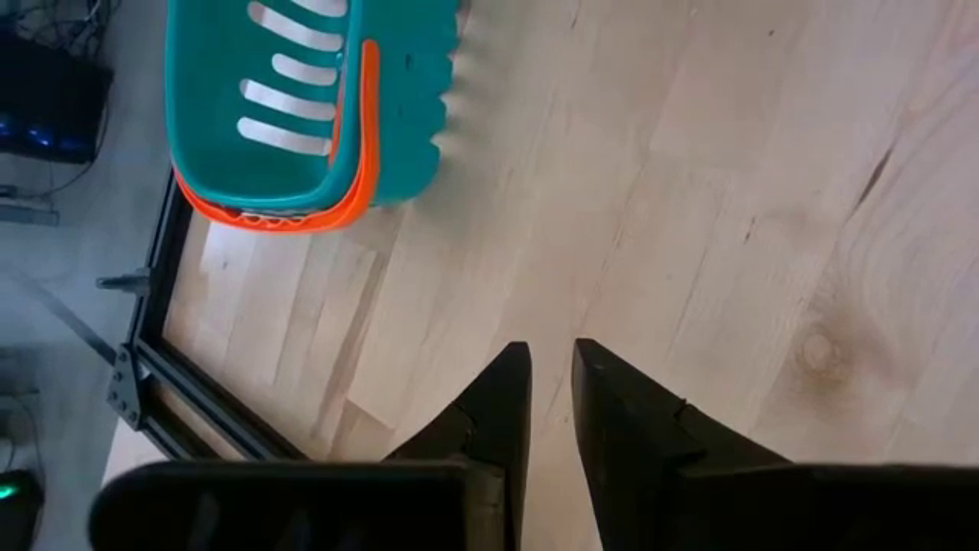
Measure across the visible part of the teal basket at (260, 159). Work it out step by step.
Real size ≈ 16.1 cm
Edge pixels: (167, 106), (444, 106)
Size in the image = 444 - 167 = 277 px
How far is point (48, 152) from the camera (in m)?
2.235
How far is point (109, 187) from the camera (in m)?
2.296
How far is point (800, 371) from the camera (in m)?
0.221
